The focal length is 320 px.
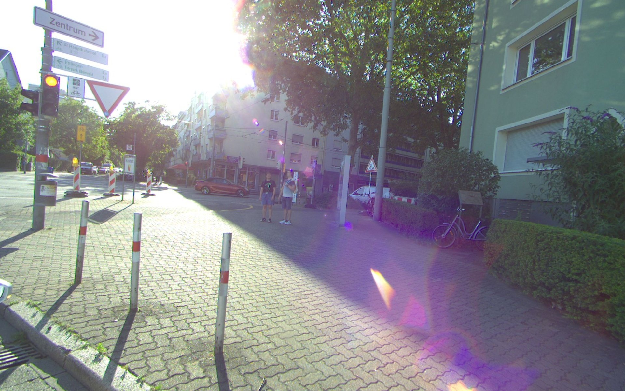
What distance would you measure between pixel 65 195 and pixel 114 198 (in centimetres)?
182

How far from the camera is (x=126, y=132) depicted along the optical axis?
39.2 meters

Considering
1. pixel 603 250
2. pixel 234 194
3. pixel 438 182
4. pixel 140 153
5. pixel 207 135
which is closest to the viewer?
pixel 603 250

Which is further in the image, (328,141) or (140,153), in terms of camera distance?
(328,141)

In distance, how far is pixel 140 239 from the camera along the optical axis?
6.57 metres

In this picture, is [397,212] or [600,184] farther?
[397,212]

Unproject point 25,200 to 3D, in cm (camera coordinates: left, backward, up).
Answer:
(1011, -1128, 12)

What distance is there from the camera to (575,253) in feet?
13.0

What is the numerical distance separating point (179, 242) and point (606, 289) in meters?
6.76

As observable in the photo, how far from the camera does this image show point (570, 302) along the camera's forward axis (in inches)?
162

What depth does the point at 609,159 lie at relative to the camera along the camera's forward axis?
197 inches

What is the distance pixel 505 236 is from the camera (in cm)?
542

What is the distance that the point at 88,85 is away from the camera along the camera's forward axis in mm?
6837

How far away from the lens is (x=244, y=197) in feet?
88.2

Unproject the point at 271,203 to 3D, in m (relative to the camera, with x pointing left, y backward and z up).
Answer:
(1.40, -10.70, 0.02)

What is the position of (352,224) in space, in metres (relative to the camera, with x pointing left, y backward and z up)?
(-1.48, -12.31, -0.73)

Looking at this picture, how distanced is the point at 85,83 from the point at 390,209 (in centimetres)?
1005

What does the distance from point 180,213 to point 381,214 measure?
8097 mm

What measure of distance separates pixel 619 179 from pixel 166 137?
143 feet

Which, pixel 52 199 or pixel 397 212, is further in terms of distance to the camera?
pixel 397 212

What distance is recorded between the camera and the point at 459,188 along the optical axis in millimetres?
9372

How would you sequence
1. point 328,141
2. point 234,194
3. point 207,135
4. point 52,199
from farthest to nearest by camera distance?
1. point 328,141
2. point 207,135
3. point 234,194
4. point 52,199

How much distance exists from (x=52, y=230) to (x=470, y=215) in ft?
38.9
